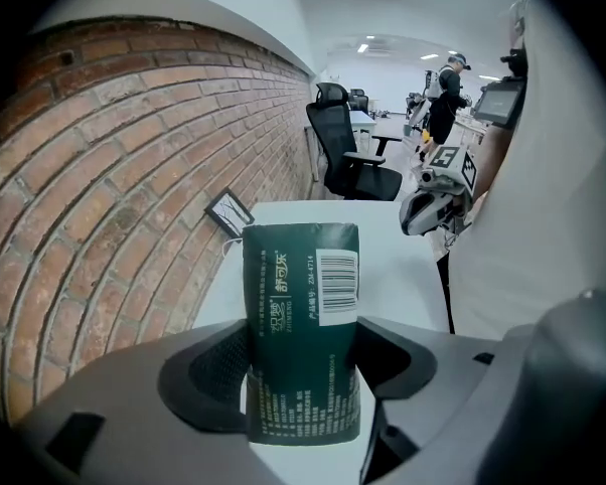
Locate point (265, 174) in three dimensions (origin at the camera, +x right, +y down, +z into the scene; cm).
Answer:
(-18.8, -34.0, 71.2)

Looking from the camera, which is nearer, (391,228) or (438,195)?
(438,195)

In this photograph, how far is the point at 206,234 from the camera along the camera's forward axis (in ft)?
1.273

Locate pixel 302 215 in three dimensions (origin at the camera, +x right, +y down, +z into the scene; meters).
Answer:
(-0.002, -0.088, 0.497)

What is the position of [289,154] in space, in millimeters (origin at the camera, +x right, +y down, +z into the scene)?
(-101, -661, 1046)

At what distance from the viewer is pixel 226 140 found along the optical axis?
0.433m

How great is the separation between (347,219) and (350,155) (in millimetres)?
571

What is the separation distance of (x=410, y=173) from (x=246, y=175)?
2.396 meters

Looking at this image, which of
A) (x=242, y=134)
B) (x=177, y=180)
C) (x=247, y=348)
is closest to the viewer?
(x=247, y=348)

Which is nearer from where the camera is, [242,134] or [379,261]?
[379,261]

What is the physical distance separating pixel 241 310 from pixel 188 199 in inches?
12.02

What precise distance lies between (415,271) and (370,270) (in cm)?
11.2

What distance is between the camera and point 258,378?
0.271ft

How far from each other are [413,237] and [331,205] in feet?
0.899

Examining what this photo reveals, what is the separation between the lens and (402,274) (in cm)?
31.5

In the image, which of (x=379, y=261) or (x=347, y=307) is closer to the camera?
(x=347, y=307)

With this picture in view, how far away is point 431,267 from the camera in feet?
1.012

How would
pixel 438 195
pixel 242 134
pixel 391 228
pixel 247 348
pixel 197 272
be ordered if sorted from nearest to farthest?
pixel 247 348, pixel 438 195, pixel 197 272, pixel 391 228, pixel 242 134

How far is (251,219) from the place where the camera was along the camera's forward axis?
51.3 centimetres

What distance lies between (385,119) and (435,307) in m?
6.085

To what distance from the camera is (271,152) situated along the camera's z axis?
0.760 metres

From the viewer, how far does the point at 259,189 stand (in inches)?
26.12

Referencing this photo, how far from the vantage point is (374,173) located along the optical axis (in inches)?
43.94
